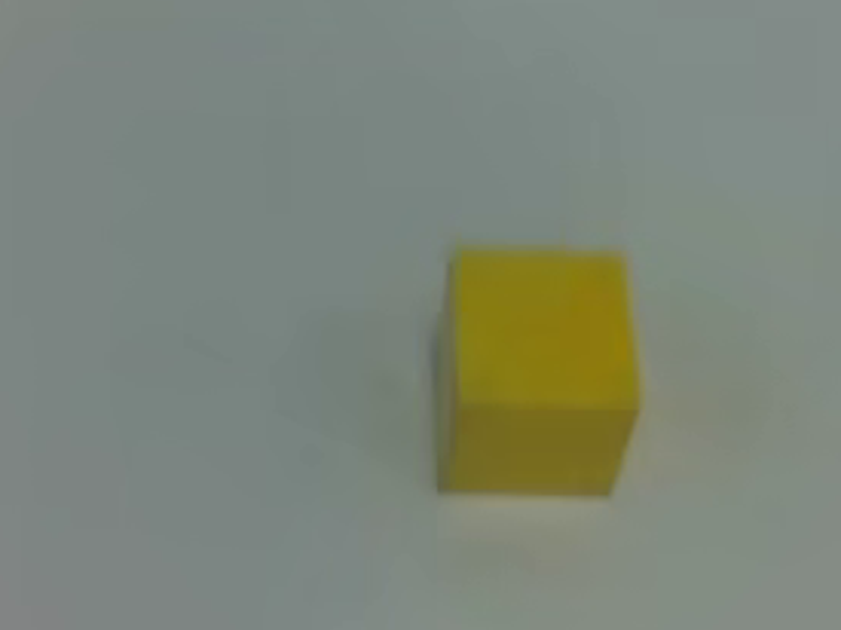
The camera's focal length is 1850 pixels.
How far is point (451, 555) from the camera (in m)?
0.394
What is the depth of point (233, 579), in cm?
38.5
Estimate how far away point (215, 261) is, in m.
0.431
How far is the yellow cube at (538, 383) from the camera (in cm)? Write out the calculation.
True size ≈ 5.3 cm
Opposite edges: (538, 249), (538, 493)
Size in pixels = 493 - 249 = 244 px
Depth = focal length × true size / size in pixels = 1850 × 5.3 / 244 = 40.2 cm
